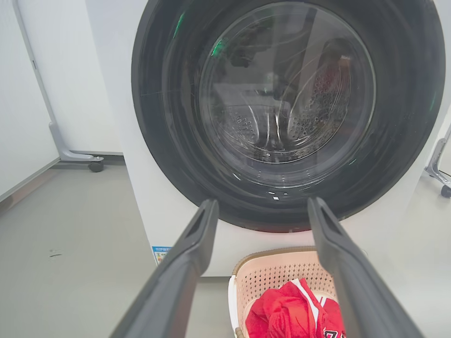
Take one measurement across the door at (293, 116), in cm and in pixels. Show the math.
Real size ≈ 44.8 cm
Edge pixels: (137, 116), (436, 116)
Size in pixels = 436 - 137 = 299 px
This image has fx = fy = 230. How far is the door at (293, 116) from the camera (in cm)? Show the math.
Distance = focal length × real size / size in pixels = 230 × 44.8 / 299 = 34.5 cm
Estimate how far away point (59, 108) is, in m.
0.809
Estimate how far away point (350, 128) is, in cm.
40.9
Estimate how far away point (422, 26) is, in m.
0.286
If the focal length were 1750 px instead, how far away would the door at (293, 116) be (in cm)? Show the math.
Distance = focal length × real size / size in pixels = 1750 × 44.8 / 299 = 262.2 cm
